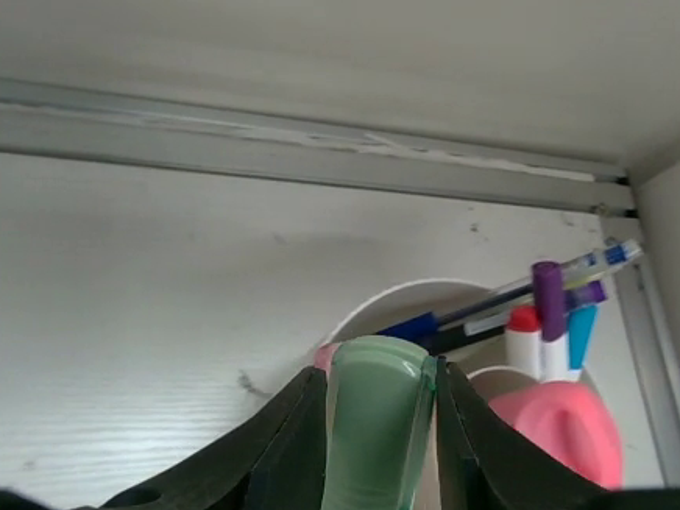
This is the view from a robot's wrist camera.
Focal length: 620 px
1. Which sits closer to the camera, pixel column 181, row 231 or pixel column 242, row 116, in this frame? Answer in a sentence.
Of pixel column 242, row 116 and pixel column 181, row 231, the one nearer the lens is pixel column 181, row 231.
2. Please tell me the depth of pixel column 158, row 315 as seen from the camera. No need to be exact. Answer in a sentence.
In this image, the depth of pixel column 158, row 315 is roughly 30 cm.
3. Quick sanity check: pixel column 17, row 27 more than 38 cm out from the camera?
no
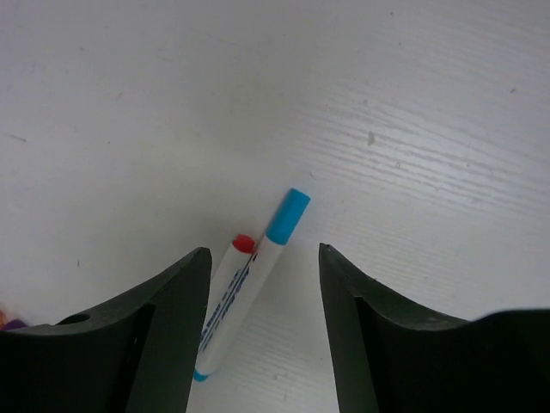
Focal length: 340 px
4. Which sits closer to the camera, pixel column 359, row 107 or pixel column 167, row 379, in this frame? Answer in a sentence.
Of pixel column 167, row 379 and pixel column 359, row 107, the one nearer the lens is pixel column 167, row 379.
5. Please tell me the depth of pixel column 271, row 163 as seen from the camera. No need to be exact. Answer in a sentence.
In this image, the depth of pixel column 271, row 163 is roughly 18 cm.
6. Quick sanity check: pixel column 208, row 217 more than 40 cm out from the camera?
no
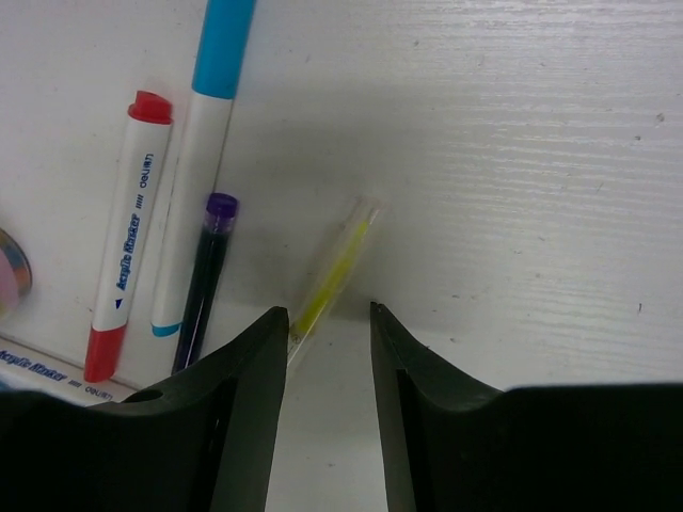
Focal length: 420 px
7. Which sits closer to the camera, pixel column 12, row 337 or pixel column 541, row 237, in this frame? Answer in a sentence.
Of pixel column 541, row 237 and pixel column 12, row 337, the one nearer the lens is pixel column 541, row 237.
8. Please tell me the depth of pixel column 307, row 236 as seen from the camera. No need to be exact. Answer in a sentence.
In this image, the depth of pixel column 307, row 236 is roughly 14 cm.
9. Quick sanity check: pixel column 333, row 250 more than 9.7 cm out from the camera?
yes
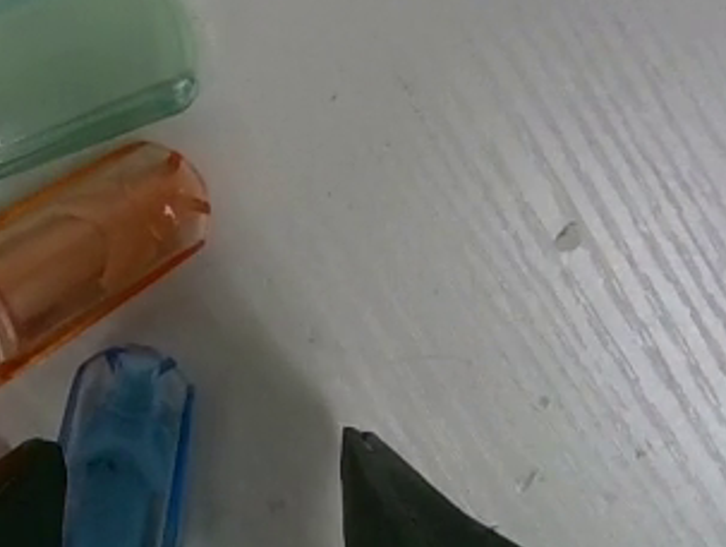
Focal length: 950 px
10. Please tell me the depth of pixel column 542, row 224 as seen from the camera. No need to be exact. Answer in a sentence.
In this image, the depth of pixel column 542, row 224 is roughly 16 cm.
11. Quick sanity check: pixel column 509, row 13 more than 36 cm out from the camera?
no
